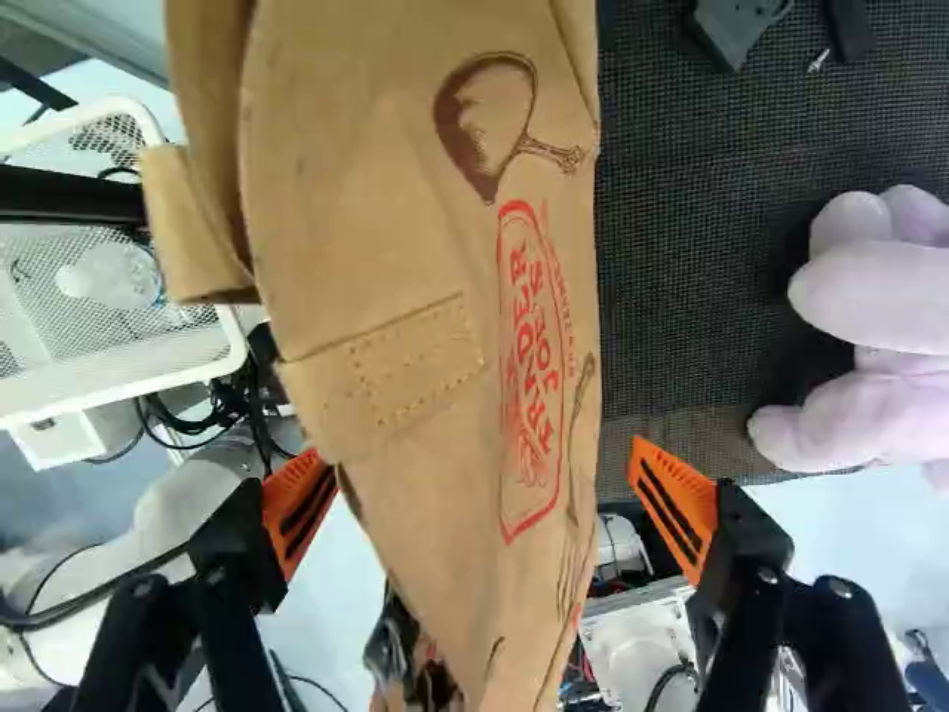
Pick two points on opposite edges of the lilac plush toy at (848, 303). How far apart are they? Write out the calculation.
Real span ≈ 25.4 cm
Edges: (848, 193), (848, 466)
Apparent span = 466 - 193 = 273 px
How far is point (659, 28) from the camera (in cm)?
29.1
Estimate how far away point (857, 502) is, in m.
1.221
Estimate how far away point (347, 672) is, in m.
1.469
